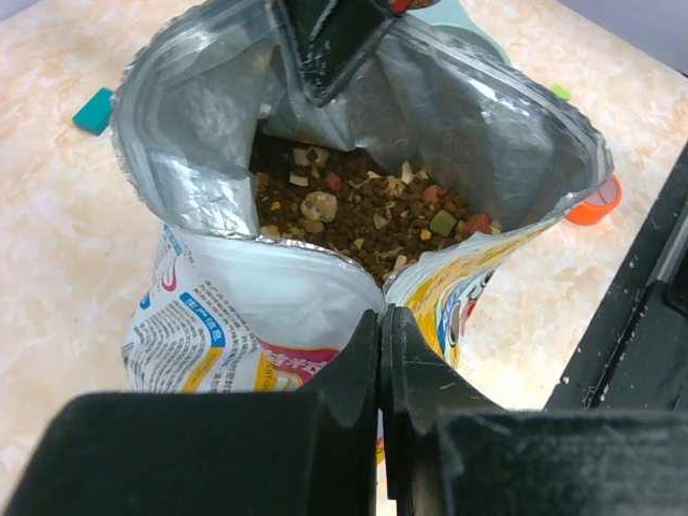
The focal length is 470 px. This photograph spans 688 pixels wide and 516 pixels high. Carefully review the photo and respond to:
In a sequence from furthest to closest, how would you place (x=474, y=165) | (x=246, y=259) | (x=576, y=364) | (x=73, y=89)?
(x=73, y=89) → (x=576, y=364) → (x=474, y=165) → (x=246, y=259)

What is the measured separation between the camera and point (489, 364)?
16.32 inches

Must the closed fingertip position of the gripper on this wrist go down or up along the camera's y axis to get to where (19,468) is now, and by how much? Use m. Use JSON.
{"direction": "down", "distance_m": 0.138}

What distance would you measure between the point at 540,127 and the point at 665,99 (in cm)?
52.0

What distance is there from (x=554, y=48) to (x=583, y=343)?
401mm

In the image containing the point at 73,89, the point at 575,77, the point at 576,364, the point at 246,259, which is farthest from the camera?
the point at 575,77

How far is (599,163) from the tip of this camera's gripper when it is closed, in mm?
114

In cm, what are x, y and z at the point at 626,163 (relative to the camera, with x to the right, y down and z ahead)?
(33.6, -11.2, 52.0)

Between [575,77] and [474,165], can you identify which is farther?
[575,77]

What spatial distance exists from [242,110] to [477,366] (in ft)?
1.00

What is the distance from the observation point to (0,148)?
1.584ft

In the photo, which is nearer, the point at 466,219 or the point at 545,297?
the point at 466,219

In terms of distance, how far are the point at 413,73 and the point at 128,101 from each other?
0.411ft

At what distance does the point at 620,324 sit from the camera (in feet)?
1.45

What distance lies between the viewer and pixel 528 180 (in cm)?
22.1

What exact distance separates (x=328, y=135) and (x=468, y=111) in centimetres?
8.5

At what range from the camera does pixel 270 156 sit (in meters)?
0.30

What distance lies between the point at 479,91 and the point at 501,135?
0.078 feet

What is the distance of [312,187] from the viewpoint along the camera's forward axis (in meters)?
0.31

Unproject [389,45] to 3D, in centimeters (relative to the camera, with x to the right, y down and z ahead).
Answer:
(2.2, -9.9, 21.4)

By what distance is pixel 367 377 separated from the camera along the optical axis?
0.292 ft

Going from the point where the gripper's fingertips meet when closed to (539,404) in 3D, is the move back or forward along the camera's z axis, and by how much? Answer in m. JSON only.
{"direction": "back", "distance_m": 0.116}

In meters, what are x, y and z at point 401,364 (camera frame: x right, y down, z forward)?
(0.012, 0.022, 0.096)

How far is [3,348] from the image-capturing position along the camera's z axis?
15.92 inches

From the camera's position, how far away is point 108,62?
53.6 cm

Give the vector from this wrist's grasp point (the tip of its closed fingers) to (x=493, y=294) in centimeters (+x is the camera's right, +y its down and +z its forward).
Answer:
(13.2, 1.6, 29.5)

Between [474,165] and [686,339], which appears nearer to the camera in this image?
[474,165]
